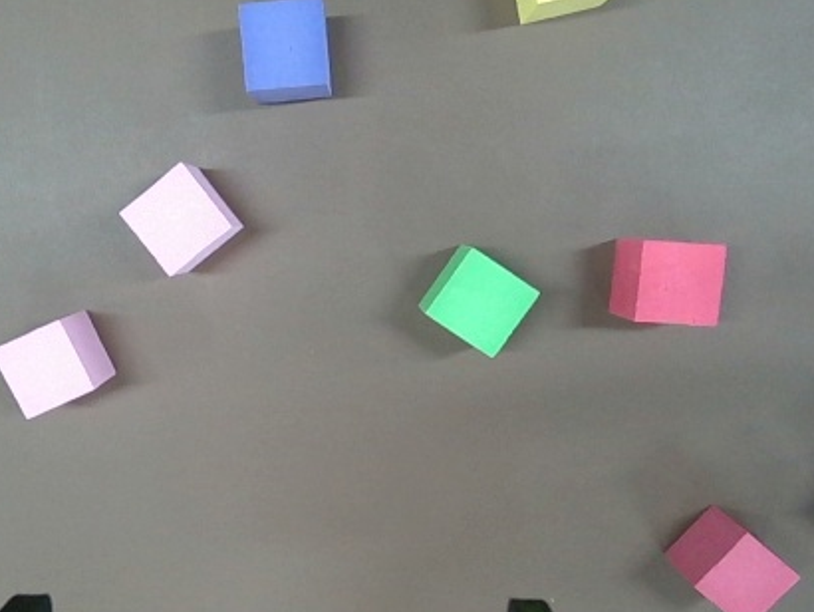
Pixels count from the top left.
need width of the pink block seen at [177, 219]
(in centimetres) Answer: 6.5
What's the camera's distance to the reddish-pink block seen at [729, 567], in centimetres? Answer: 59.7
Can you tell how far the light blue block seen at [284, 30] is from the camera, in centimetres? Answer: 54.0
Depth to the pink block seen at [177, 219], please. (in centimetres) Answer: 56.4
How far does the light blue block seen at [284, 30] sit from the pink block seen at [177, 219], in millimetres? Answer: 154
